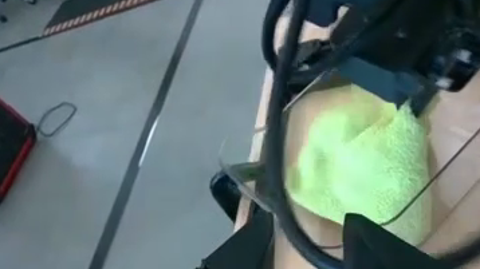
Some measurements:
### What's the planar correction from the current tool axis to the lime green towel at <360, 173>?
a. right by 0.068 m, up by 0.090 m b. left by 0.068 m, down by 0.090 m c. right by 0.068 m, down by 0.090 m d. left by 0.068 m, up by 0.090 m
c

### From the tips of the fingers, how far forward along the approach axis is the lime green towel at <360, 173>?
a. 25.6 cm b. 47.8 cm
a

